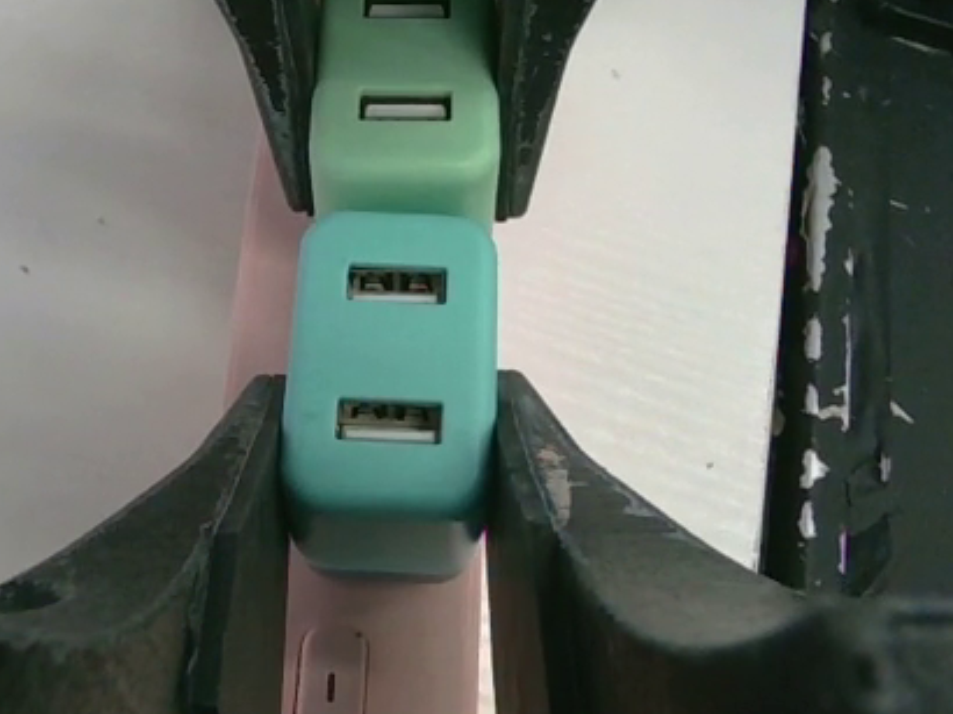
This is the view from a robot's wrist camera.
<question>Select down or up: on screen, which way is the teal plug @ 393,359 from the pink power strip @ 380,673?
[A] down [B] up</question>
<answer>B</answer>
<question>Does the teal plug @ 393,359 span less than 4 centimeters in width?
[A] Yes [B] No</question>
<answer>A</answer>
